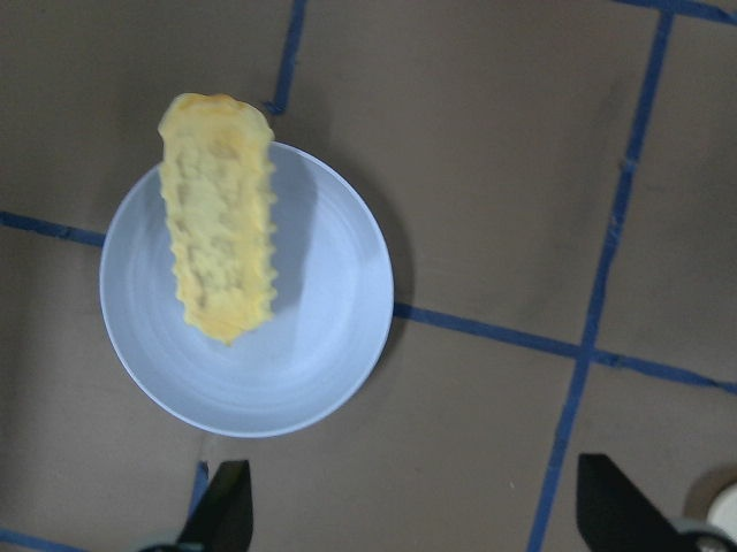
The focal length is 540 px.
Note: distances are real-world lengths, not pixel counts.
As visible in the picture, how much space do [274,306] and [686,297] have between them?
284 millimetres

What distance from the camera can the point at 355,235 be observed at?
0.367 meters

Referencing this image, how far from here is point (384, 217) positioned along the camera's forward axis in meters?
0.372

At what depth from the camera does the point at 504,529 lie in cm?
38.1

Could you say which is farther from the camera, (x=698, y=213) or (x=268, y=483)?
(x=268, y=483)

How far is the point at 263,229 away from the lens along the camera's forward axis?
0.327 meters

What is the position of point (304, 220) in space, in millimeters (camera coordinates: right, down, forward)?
(-46, -39, 372)

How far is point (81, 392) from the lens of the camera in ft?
1.290

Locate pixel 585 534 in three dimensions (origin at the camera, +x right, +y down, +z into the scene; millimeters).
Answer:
(57, 68, 141)

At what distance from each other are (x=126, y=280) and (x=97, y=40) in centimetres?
17.0

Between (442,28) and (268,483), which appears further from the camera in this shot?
(268,483)

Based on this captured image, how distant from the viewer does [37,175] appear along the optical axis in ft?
1.259

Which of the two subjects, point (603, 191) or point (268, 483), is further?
point (268, 483)

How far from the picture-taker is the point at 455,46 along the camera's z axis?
1.182 ft

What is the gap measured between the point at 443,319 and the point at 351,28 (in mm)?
209

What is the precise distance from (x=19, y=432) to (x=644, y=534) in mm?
434

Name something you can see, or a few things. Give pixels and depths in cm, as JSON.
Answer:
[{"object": "plate", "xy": [318, 358], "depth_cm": 37.8}, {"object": "bread", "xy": [219, 236], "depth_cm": 32.4}]

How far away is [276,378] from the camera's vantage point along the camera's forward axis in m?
0.381
